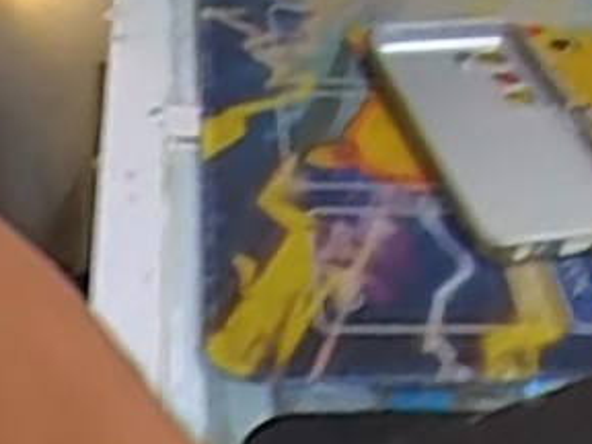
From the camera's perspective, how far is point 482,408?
1.442 feet

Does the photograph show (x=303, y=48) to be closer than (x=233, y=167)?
No

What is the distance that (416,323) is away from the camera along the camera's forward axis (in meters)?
0.475

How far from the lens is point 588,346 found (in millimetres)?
472

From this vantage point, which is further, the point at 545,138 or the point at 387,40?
the point at 387,40

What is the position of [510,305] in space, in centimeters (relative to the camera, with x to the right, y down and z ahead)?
(8.0, 3.1, 49.5)

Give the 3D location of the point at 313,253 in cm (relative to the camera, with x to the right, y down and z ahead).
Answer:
(0.7, 1.2, 50.9)

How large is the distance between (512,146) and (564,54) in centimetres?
9.5

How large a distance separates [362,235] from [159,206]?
0.272 ft

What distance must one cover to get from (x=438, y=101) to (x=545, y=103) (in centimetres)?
4.9

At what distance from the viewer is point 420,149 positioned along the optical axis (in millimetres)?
553

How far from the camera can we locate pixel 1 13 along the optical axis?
1.484 meters

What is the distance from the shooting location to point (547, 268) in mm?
507

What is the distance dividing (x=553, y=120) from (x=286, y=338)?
191 millimetres

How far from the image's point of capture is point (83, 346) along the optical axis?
30.6 cm

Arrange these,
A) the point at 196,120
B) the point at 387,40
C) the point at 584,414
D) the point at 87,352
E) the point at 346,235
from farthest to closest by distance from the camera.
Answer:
the point at 387,40 → the point at 196,120 → the point at 346,235 → the point at 584,414 → the point at 87,352

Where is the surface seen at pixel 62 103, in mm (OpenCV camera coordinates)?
(-254, -129, 1508)

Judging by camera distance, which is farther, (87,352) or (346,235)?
(346,235)

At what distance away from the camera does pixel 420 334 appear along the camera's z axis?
473 millimetres

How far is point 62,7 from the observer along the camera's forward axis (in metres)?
1.460

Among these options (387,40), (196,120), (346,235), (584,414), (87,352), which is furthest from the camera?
(387,40)

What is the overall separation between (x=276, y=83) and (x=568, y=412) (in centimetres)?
23.7

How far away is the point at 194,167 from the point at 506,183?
128 mm
